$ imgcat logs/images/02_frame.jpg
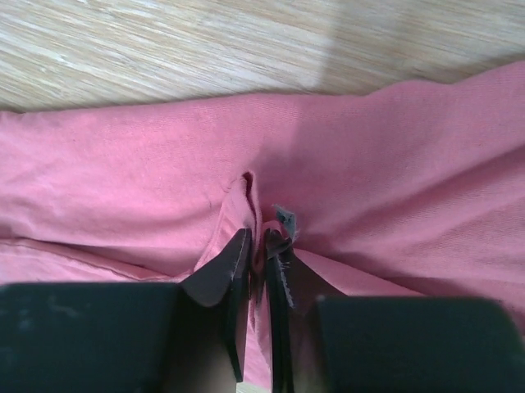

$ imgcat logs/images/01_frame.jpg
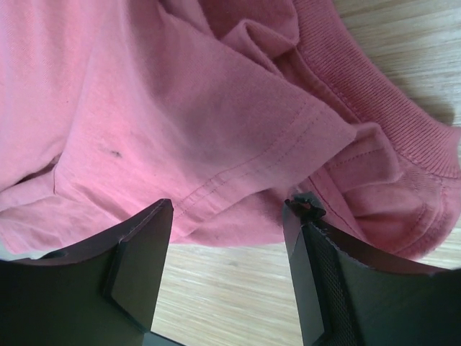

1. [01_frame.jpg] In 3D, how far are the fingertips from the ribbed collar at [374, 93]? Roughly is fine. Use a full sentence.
The separation between the fingertips and the ribbed collar at [374, 93] measures 9cm.
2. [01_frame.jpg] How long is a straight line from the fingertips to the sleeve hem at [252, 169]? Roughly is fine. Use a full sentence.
Measured at the fingertips, my distance to the sleeve hem at [252, 169] is 3cm.
